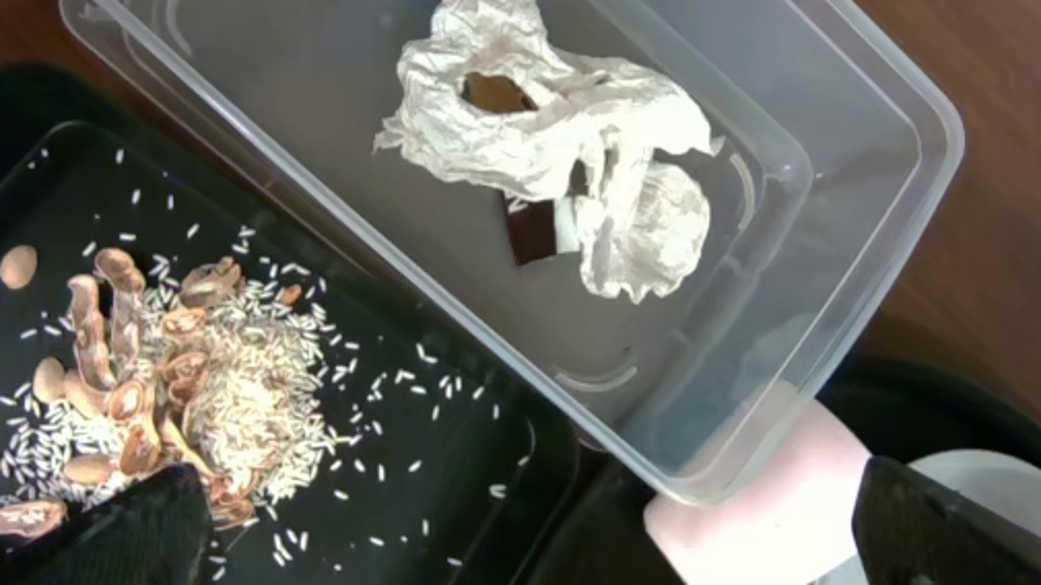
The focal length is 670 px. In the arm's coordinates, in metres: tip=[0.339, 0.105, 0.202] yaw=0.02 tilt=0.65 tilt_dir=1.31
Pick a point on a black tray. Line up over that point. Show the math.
Black tray: pixel (11, 176)
Going straight down, the gripper lands at: (435, 411)
Gap right in the picture: about -0.177 m
Gap up in the picture: about 0.095 m
Picture right, in the arm's axes = (cos(yaw), sin(yaw)) = (cos(0.02), sin(0.02)) = (1.000, 0.020)
Picture up, in the arm's axes = (-sin(yaw), cos(yaw)) = (-0.020, 1.000)
Move = gap right * picture right + gap up * picture up = -0.177 * (1.000, 0.020) + 0.095 * (-0.020, 1.000) = (-0.179, 0.091) m
Goal = tip + move = (0.339, 0.105) + (-0.179, 0.091) = (0.160, 0.196) m
Distance to move = sqrt((-0.179)^2 + 0.091^2) = 0.201 m
Lined up before the move (within 0.02 m)? 0.201 >= 0.02, so no
